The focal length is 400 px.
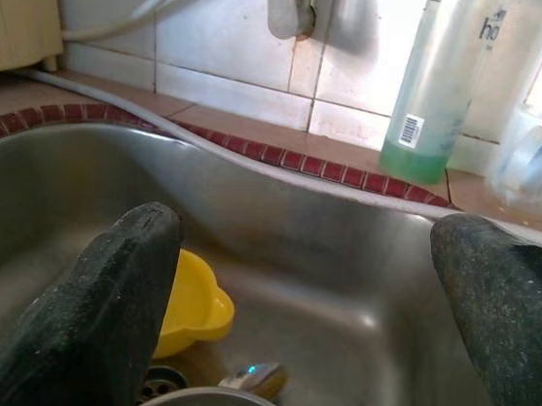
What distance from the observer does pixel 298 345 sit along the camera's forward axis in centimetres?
36.3

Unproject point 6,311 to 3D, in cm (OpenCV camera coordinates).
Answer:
(-23.8, 9.7, 35.2)

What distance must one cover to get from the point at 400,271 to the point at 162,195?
24.7 centimetres

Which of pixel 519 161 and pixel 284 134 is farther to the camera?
pixel 284 134

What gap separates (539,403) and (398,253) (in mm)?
283

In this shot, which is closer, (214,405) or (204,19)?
(214,405)

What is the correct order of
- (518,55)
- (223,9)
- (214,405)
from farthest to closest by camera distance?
1. (223,9)
2. (518,55)
3. (214,405)

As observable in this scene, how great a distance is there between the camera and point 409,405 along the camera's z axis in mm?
296

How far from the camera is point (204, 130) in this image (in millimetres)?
393

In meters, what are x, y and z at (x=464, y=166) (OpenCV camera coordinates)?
(0.198, -0.038, 0.393)

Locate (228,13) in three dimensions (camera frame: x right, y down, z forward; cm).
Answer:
(-4.5, -19.9, 40.4)

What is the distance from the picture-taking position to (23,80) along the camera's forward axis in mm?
435

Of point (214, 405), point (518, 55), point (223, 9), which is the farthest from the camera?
point (223, 9)

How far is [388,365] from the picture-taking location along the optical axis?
1.104 feet

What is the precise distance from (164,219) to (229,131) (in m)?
0.322

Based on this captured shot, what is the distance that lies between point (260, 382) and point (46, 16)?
1.431 ft

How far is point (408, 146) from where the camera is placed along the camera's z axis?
0.343 meters

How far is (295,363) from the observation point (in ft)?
1.136

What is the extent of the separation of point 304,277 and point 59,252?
0.825 feet

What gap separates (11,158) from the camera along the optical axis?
34.7 cm

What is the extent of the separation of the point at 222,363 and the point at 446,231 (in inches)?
11.44

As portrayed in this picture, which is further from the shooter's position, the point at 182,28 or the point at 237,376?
the point at 182,28

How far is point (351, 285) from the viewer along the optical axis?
0.377m
